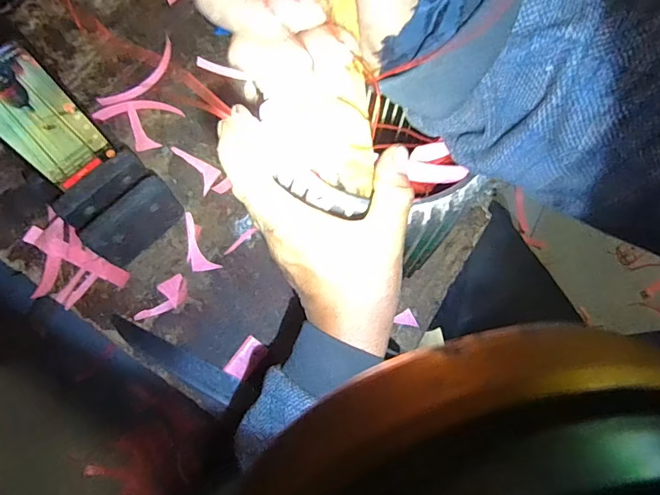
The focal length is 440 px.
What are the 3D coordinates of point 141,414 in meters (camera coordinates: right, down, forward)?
(-0.454, 0.402, 1.069)

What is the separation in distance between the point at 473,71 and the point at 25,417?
124.8 cm

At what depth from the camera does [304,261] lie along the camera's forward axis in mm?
275

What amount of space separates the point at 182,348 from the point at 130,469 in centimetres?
74.4

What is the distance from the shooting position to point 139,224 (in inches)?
19.28

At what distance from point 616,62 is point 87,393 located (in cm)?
121.0

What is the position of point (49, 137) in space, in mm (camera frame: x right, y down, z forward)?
(-284, -112, 448)

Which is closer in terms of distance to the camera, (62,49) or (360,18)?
(360,18)

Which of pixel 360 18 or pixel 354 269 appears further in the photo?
pixel 354 269

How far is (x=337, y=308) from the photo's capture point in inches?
11.01

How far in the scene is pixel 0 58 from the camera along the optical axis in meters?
0.39

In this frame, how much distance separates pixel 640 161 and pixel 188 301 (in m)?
0.45

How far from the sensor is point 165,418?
105.9 centimetres

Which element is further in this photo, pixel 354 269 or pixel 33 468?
pixel 33 468

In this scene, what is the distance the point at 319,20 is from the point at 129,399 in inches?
43.44

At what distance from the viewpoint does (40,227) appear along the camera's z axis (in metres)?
0.53

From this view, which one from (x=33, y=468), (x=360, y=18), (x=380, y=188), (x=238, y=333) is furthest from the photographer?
(x=33, y=468)

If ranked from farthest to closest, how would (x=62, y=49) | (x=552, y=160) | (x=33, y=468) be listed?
(x=33, y=468) > (x=62, y=49) > (x=552, y=160)

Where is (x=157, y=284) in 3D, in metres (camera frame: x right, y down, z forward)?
(-0.203, 0.043, 0.523)

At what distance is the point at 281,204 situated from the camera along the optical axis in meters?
0.28

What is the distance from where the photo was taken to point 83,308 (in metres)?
0.52

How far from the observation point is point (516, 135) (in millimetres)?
237

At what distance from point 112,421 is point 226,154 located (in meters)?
1.03
